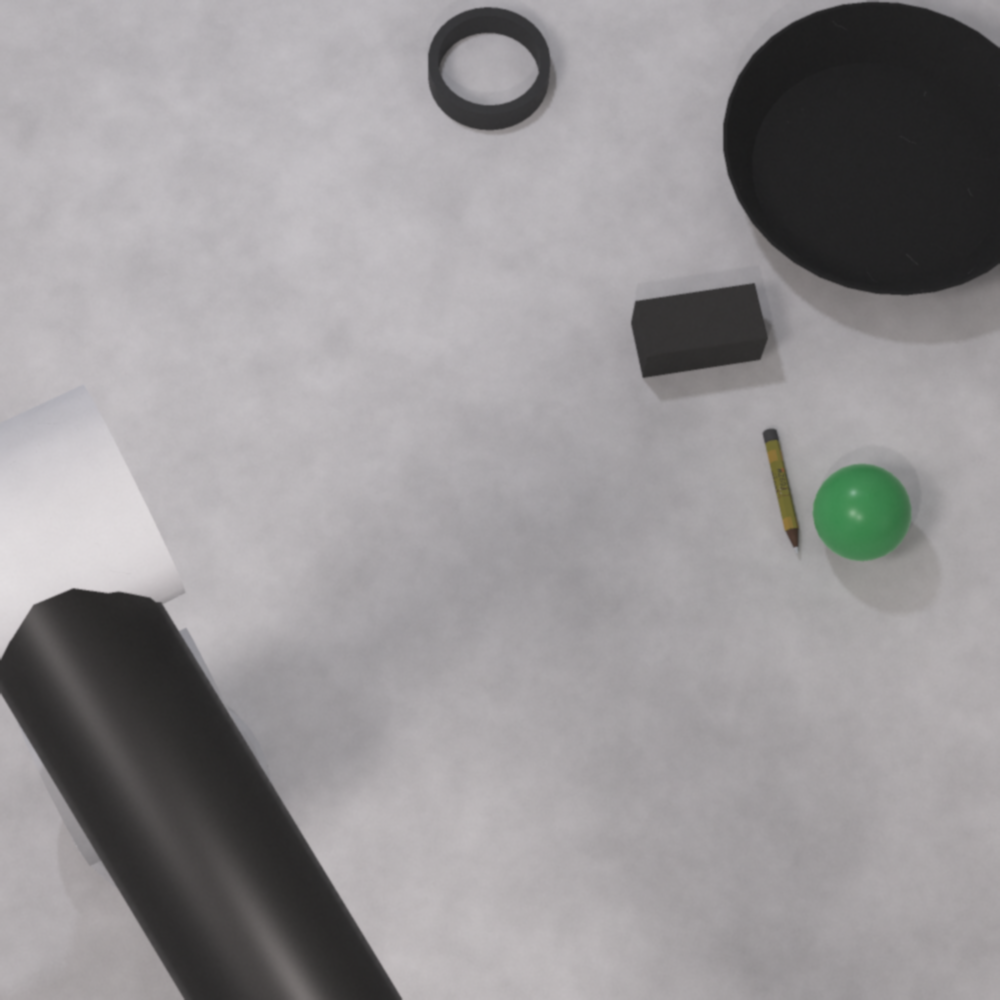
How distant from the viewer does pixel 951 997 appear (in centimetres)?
136.4

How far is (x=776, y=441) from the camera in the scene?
148.1 cm

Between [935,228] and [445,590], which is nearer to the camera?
[445,590]

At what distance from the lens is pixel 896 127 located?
5.163 ft

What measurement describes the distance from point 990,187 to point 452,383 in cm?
42.8

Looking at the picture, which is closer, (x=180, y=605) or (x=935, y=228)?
(x=180, y=605)

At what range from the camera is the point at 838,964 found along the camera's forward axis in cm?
136.9

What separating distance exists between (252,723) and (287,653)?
5.3cm

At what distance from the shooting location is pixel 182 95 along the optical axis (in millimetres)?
1573

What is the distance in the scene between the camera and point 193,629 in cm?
143.4

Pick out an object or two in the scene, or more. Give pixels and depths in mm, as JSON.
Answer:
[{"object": "pencil", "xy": [781, 485], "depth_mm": 1470}, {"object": "box", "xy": [698, 330], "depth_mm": 1475}]

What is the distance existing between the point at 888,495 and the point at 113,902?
22.74 inches

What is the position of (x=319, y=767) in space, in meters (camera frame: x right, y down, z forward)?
(-0.120, 0.178, 1.405)

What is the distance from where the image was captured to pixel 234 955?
2.840 ft

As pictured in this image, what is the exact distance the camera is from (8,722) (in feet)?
4.625

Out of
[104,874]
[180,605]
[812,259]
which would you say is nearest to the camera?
[104,874]

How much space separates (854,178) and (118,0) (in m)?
0.571

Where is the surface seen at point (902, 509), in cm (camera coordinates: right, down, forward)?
(27.0, 0.6, 141.5)
